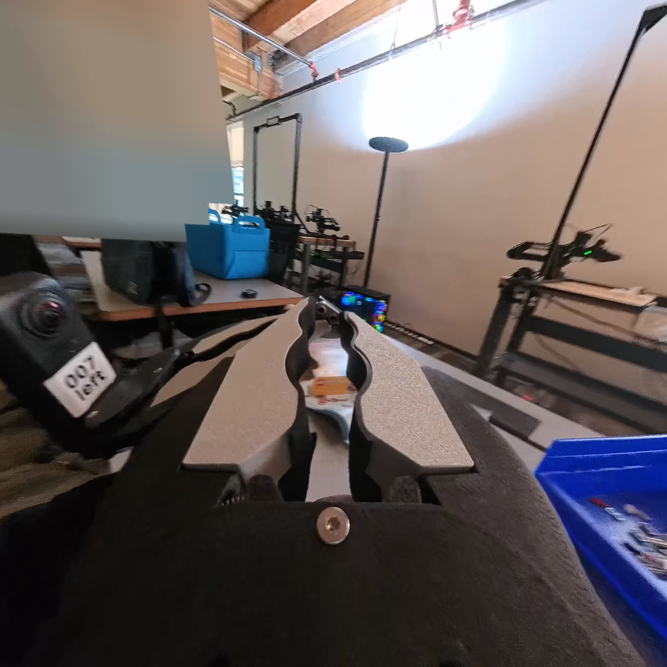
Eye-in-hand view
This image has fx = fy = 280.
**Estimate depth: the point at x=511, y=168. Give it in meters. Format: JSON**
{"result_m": 2.32}

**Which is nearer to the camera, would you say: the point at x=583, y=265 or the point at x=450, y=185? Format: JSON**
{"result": "point at x=583, y=265"}

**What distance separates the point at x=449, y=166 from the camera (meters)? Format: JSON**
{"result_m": 2.68}

